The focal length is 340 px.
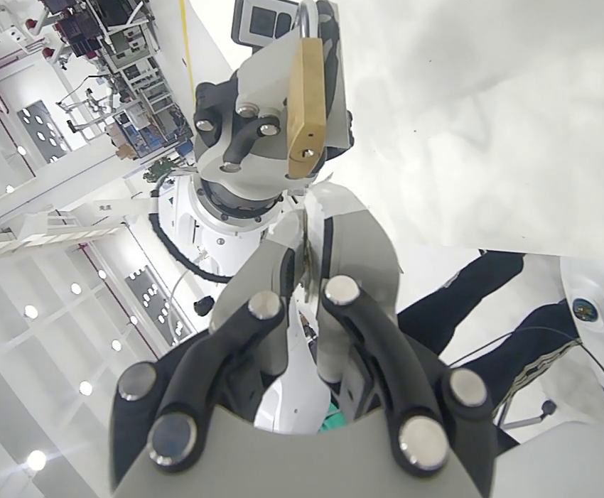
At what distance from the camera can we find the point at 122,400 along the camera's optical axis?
0.266ft

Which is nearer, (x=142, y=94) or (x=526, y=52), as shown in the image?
(x=526, y=52)

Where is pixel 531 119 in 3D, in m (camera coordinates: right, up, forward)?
(0.156, 0.086, 0.223)

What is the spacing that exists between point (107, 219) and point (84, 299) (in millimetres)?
1544

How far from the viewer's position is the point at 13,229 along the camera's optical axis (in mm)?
5301

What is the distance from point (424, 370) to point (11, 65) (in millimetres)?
8394

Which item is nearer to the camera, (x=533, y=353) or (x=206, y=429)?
(x=206, y=429)

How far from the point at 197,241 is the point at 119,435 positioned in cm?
24.3

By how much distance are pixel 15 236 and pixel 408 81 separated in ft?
22.645

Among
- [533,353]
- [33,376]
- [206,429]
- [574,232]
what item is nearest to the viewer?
[206,429]

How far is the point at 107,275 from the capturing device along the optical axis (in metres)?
6.495

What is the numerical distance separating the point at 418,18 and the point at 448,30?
0.029m

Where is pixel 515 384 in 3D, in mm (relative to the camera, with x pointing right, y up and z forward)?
(588, -370, 974)

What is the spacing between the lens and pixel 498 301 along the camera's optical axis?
1.492 meters

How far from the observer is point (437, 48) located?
0.249 meters

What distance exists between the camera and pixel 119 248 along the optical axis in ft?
21.308

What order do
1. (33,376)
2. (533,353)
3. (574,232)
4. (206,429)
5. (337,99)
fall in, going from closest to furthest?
1. (206,429)
2. (337,99)
3. (574,232)
4. (533,353)
5. (33,376)

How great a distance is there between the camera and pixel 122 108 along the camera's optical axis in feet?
18.342

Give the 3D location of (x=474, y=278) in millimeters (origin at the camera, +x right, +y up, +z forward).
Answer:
(561, -96, 1125)

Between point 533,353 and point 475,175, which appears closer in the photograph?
point 475,175

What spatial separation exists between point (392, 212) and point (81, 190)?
22.431 feet

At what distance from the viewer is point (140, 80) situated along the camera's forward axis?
5.477 meters

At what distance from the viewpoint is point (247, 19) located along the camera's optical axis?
0.240m
